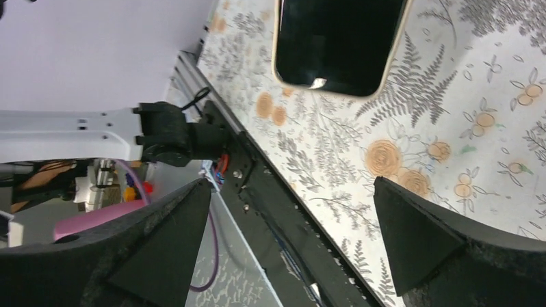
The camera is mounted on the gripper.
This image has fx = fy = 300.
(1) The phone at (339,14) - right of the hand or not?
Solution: Yes.
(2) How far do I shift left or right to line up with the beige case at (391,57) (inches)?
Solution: Close to 2.4 in right.
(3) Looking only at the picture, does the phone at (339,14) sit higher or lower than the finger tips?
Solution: In the picture, the phone at (339,14) appears higher than the finger tips.
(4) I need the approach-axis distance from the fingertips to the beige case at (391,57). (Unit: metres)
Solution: It's 0.074 m.
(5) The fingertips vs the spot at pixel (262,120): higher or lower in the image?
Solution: The fingertips are lower in the image.
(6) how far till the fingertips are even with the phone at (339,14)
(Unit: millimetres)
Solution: Still 88 mm.
